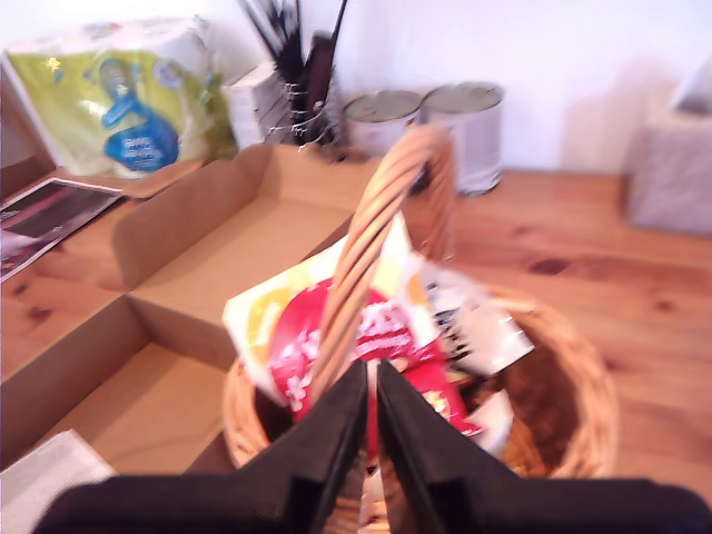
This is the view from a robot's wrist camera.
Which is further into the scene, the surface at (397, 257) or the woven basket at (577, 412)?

The surface at (397, 257)

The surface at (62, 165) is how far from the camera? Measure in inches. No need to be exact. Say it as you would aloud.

Thirty-six inches

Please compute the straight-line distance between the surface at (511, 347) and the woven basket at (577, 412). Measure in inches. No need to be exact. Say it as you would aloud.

Two inches

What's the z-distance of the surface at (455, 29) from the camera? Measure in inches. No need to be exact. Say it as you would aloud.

Twenty-five inches

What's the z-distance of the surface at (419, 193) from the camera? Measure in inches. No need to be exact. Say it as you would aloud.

Twenty-seven inches

